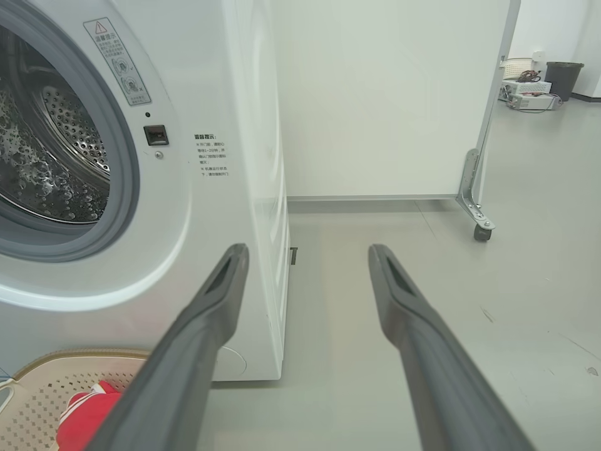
How much distance separates the camera from point (69,269)? Tell me briefly. Answer: The estimated depth of point (69,269) from the camera is 15.8in.
How much distance separates the camera from point (188,69)? Tell me briefly. Answer: The estimated depth of point (188,69) from the camera is 10.1in.
How much distance separates the camera from point (387,271)? Tell me briefly. Answer: The estimated depth of point (387,271) from the camera is 3.6in.
How much distance separates the camera from point (247,18)? Tell me briefly. Answer: The estimated depth of point (247,18) from the camera is 12.2in.
How much distance separates the camera from point (218,226)? Tell me briefly. Answer: The estimated depth of point (218,226) from the camera is 13.5in.
